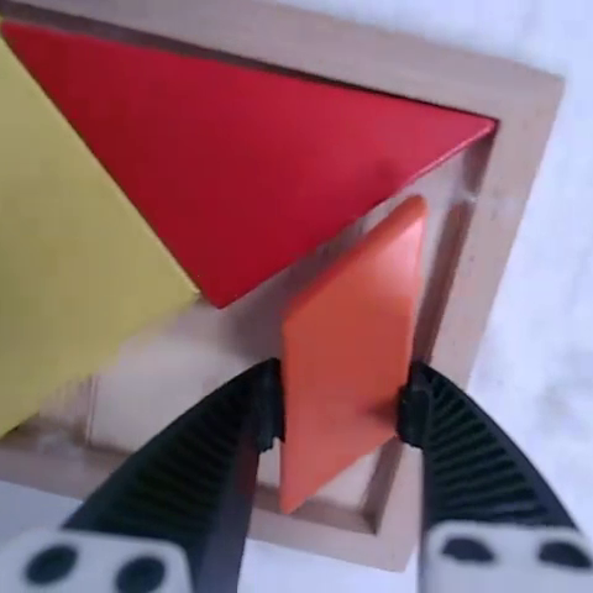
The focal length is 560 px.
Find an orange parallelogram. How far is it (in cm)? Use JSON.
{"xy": [346, 360], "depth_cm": 11.9}
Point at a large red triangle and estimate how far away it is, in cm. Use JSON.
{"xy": [242, 161], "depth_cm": 12.5}
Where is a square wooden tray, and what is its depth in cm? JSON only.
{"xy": [514, 197], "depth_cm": 12.6}
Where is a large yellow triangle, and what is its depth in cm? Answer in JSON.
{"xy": [43, 273], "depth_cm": 13.8}
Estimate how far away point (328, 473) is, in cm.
13.1
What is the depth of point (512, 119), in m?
0.121
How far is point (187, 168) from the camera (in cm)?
12.6
